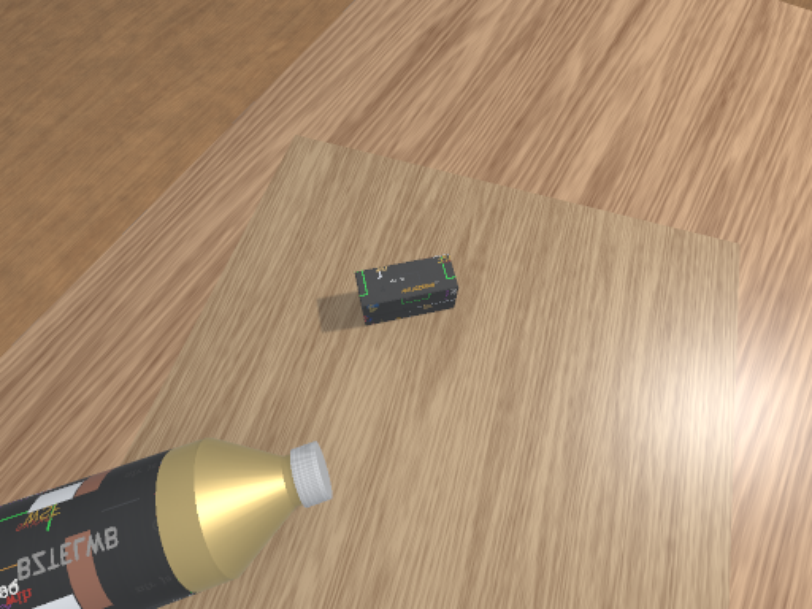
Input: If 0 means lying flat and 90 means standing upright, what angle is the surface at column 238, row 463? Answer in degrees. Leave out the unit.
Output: 46
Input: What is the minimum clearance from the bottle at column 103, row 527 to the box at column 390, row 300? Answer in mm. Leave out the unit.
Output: 81
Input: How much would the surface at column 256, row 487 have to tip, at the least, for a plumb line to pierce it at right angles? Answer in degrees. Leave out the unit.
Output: 33
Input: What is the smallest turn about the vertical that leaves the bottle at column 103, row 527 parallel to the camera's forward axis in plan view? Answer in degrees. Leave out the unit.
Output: 72
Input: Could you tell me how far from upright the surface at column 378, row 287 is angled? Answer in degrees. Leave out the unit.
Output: 90
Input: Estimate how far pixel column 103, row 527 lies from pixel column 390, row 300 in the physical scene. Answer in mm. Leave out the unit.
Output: 176
